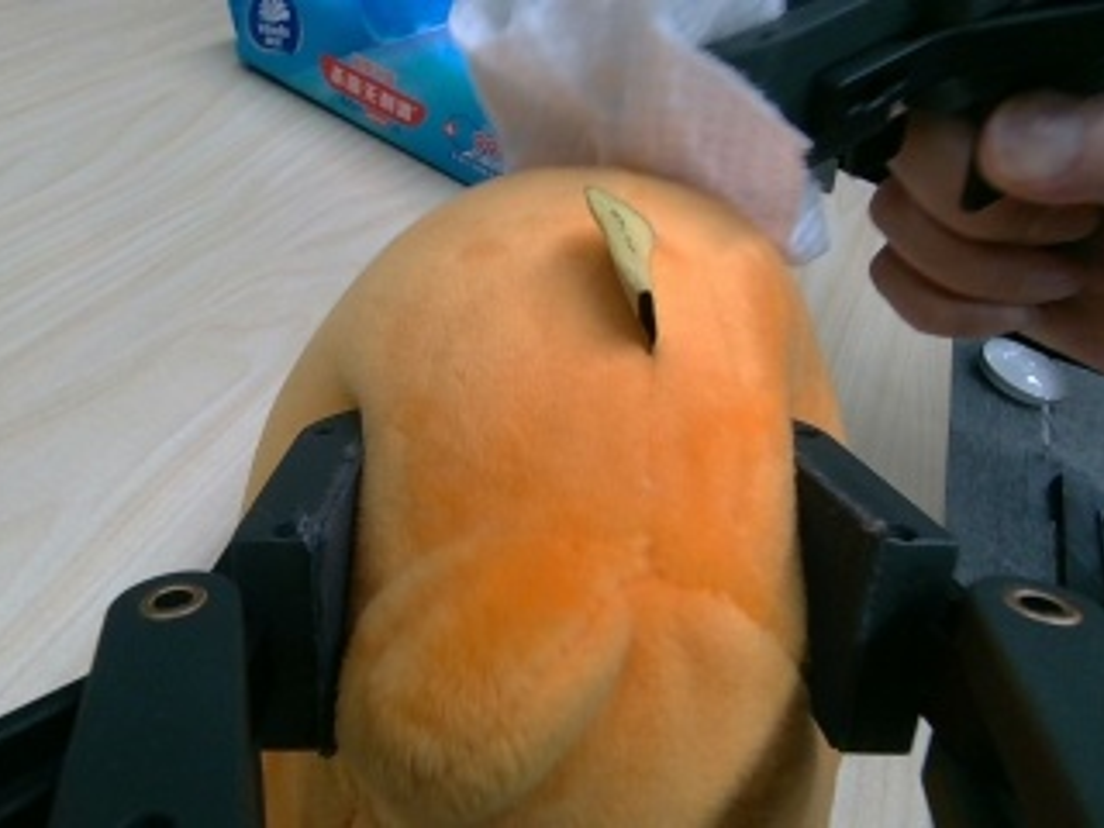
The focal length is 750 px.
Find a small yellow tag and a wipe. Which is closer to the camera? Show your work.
Small yellow tag: pixel (626, 250), depth ≈ 7.9 cm
Wipe: pixel (605, 91), depth ≈ 11.1 cm
Compare the depths: 7.9 < 11.1
Answer: small yellow tag
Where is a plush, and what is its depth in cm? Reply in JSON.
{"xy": [574, 695], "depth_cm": 6.7}
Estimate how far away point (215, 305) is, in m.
0.26
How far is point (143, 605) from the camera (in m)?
0.06
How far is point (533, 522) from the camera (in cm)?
7.4
